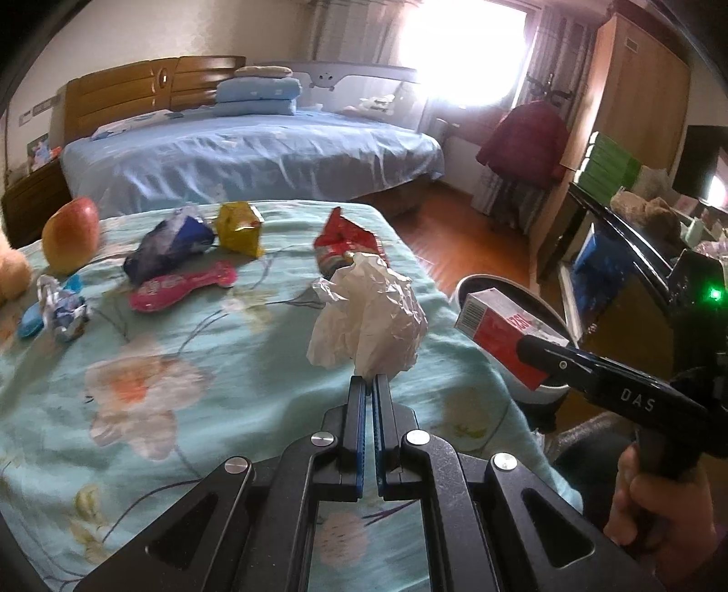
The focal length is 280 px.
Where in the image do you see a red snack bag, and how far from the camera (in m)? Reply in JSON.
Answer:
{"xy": [343, 241], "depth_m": 0.241}

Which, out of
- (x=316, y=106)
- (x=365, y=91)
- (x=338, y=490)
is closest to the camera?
(x=338, y=490)

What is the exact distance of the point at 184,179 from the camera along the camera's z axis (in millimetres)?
377

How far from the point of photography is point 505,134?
1564 mm

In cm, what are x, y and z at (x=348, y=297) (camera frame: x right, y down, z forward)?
(-0.9, -0.7, 13.6)

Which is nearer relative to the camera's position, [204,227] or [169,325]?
[169,325]

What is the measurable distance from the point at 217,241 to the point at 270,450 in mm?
233

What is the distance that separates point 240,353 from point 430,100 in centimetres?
187.7

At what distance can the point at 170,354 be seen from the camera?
0.17 meters

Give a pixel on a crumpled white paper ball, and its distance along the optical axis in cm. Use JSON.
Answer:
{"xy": [371, 316], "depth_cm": 12.9}

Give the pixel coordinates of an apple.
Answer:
(70, 235)

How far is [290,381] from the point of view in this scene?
0.18 metres

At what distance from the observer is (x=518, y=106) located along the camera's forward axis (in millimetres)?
1405

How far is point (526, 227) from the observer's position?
6.572 feet

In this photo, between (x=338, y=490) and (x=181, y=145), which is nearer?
(x=338, y=490)

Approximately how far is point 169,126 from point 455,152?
222.1 cm

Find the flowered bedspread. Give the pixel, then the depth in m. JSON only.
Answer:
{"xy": [150, 377], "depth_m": 0.148}

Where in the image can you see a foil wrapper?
(65, 307)

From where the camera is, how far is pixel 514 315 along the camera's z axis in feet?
0.62

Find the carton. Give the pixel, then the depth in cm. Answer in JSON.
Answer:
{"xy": [505, 330], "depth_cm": 18.1}

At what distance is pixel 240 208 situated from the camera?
0.25m

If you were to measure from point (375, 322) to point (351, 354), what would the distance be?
0.061 ft

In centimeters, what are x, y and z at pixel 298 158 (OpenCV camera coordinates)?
(-17.0, -37.6, 59.9)
